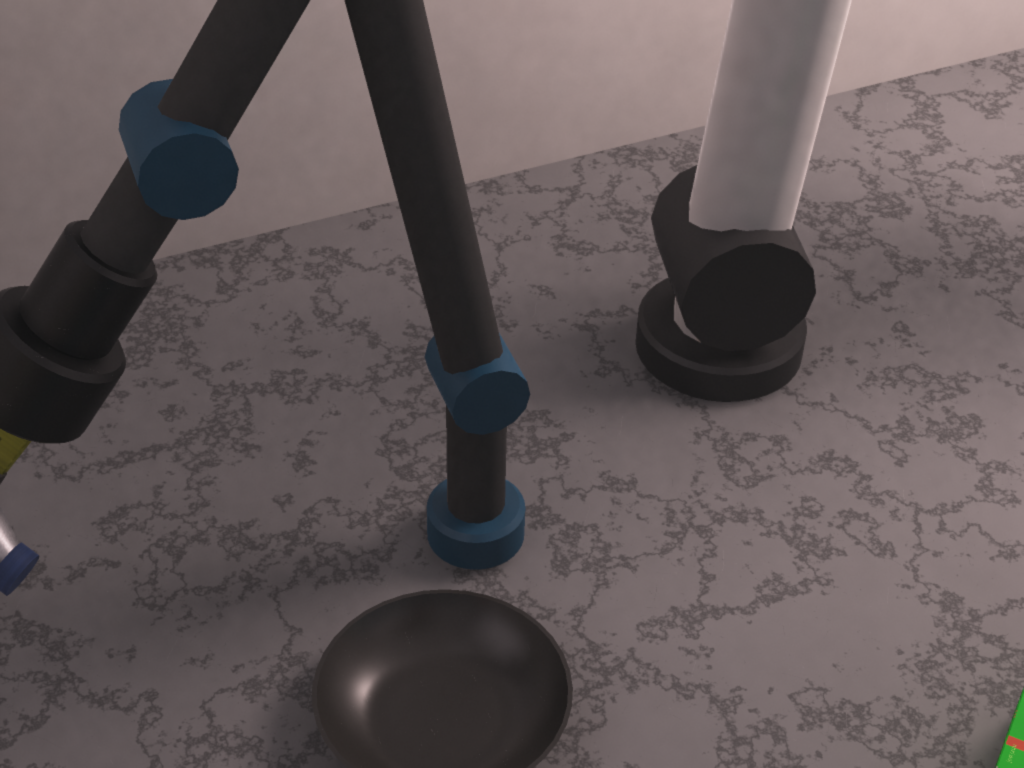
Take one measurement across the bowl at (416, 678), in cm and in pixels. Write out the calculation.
Physical span ~ 16.1 cm
Endpoints: (314, 678), (570, 678)
Span in pixels = 570 - 314 = 256 px
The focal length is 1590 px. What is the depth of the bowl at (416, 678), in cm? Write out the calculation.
Distance = focal length * physical span / span in pixels = 1590 * 16.1 / 256 = 100.0 cm
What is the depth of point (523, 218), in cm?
142.4
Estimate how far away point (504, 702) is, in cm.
101.7
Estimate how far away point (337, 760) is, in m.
0.986
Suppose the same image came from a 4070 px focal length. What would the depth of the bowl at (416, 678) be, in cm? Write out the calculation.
Distance = focal length * physical span / span in pixels = 4070 * 16.1 / 256 = 256.0 cm
